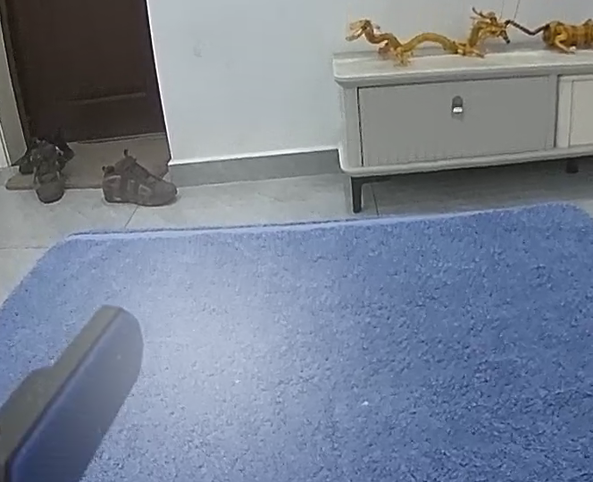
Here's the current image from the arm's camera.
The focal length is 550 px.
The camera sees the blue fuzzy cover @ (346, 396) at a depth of 369 millimetres.
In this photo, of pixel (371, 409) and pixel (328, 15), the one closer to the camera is pixel (371, 409).
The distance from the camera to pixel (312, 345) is 421 millimetres.
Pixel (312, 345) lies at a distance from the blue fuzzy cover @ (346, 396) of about 62 millimetres.
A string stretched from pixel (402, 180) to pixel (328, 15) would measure 572 millimetres.
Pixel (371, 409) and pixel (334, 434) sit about 32 millimetres from each other.
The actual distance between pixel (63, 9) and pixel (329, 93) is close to 1418 millimetres.
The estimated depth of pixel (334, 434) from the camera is 341 millimetres.
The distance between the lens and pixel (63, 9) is 2218 millimetres.
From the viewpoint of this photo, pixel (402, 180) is 1722 millimetres away.
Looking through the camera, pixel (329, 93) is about 1724 millimetres away.
